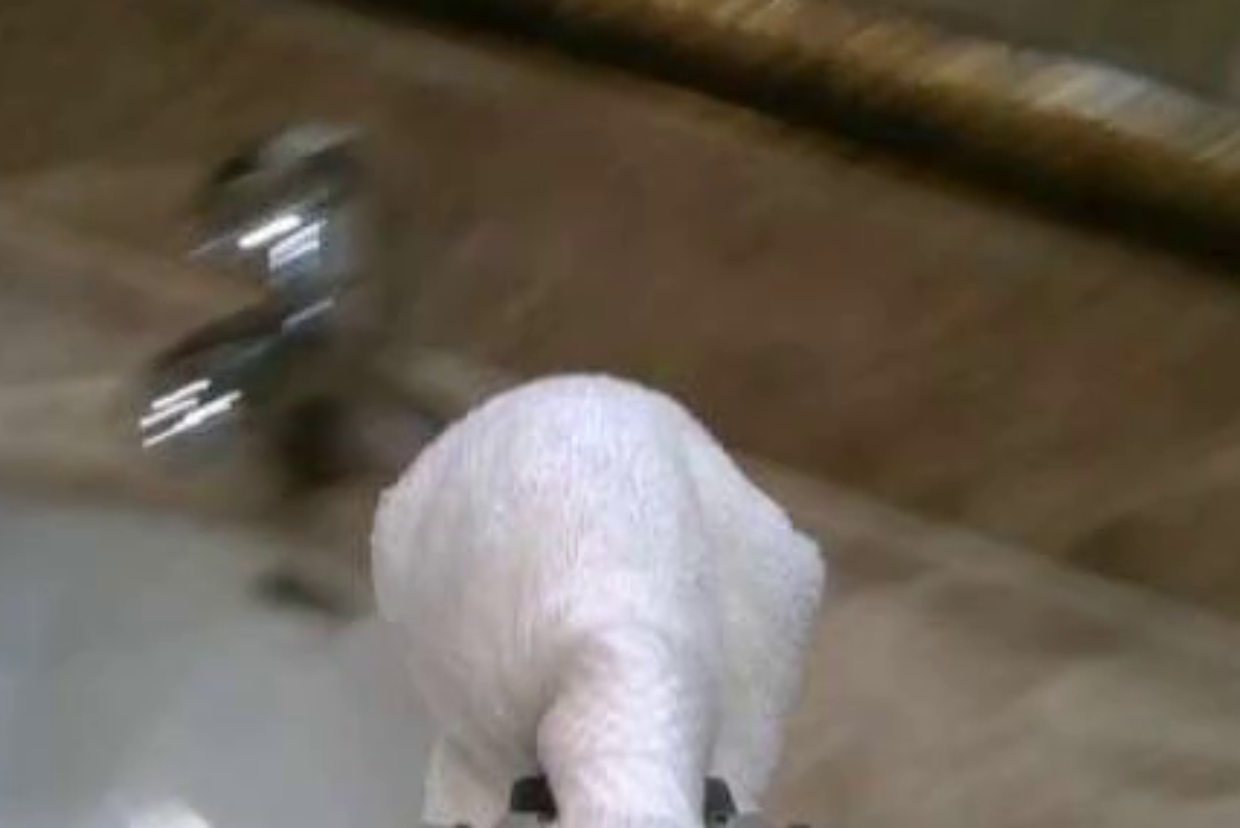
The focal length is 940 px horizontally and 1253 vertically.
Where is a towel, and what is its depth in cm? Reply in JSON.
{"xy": [596, 597], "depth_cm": 18.3}
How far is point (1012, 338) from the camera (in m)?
0.404
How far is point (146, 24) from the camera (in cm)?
43.7
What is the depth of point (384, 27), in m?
0.414
